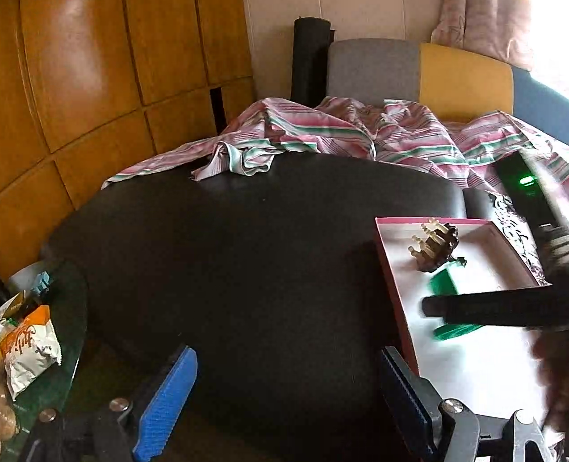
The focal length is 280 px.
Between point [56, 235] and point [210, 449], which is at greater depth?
point [56, 235]
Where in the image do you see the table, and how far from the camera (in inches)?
[243, 251], 14 inches
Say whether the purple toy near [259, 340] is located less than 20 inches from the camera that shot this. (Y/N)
No purple toy in view
